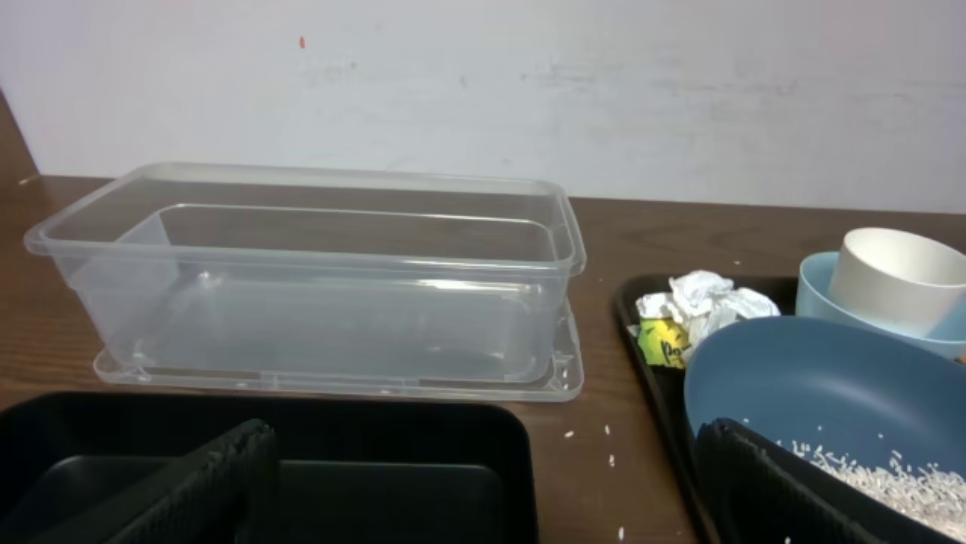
Q: From the camera's view, which side of the gripper is the white cup not on, left or right?
A: left
Q: Gust hitting the tissue on its centre-facing side: would it move right or left in the photo?
A: right
Q: If this photo were rotated a quarter turn counterclockwise, would the white cup end up below or above the tissue?
A: above
Q: To centre the dark-blue bowl at column 823, row 384 in the photo, should the camera be panned right or left?
A: right
